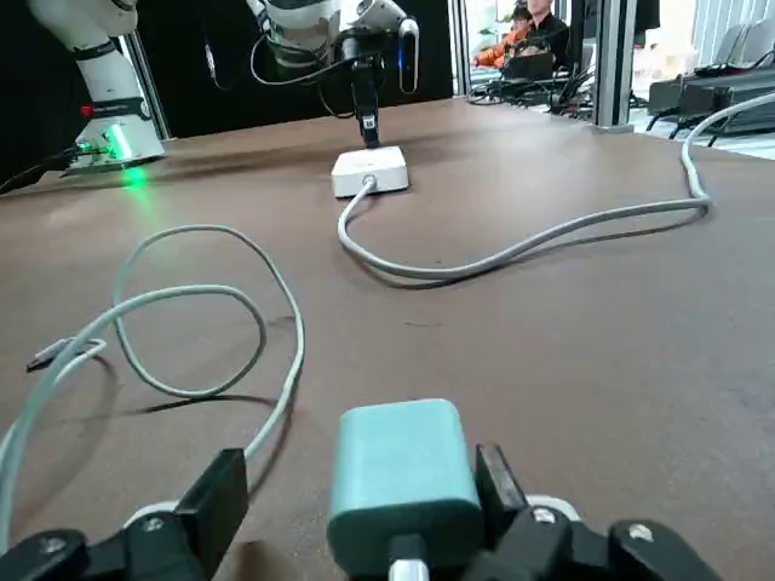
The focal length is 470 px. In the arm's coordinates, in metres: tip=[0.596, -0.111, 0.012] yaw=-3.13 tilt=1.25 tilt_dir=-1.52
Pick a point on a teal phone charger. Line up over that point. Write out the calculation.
Teal phone charger: at (402, 471)
Spot straight below the gripper: (363, 456)
Error right in the image ≈ 0.014 m
Error up in the image ≈ -0.020 m
Image right, in the arm's axes = (cos(yaw), sin(yaw)) = (cos(-3.13), sin(-3.13)) = (-1.000, -0.012)
Image up, in the arm's axes = (-sin(yaw), cos(yaw)) = (0.012, -1.000)
Move = error right × image right + error up × image up = 0.014 × (-1.000, -0.012) + (-0.020) × (0.012, -1.000) = (-0.014, 0.020) m
New position = tip + move = (0.596, -0.111) + (-0.014, 0.020) = (0.582, -0.091) m
Length of the move = √((-0.014)² + 0.020²) = 0.024 m
Already lined up (within 0.02 m)? 0.024 ≥ 0.02, so no
